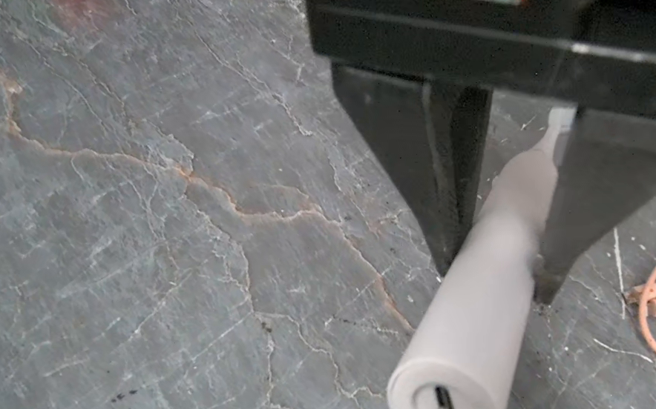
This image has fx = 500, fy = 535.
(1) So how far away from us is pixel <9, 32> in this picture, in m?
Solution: 0.324 m.
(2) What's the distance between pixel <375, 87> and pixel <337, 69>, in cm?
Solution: 0.8 cm.
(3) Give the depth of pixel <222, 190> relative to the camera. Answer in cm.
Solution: 27.0 cm.
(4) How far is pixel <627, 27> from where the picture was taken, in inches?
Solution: 2.8 in.
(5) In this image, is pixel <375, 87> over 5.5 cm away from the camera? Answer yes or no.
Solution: Yes.
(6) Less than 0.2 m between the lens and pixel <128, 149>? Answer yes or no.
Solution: No.
